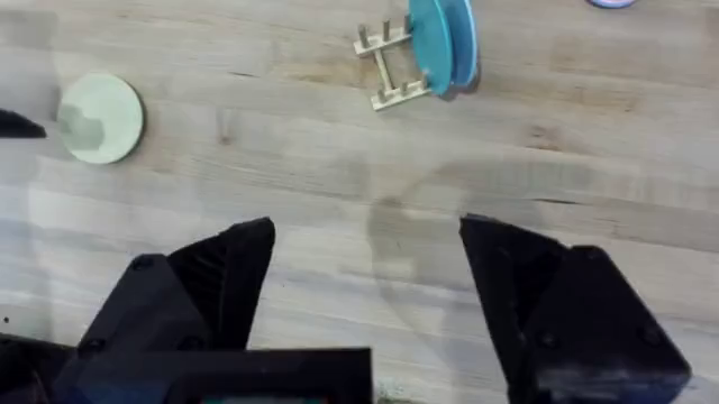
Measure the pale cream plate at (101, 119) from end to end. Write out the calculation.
Physical span ≈ 11.5 cm
Opposite edges: (100, 73), (100, 163)
Span in pixels = 163 - 73 = 90 px
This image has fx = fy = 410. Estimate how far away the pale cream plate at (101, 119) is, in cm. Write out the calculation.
Distance from the camera = focal length · physical span / span in pixels = 410 · 11.5 / 90 = 52.4 cm
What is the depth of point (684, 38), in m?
0.462
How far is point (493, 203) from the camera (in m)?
0.484
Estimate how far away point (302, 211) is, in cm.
50.5
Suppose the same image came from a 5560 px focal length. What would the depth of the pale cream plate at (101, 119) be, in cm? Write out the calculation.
Distance from the camera = focal length · physical span / span in pixels = 5560 · 11.5 / 90 = 710.4 cm
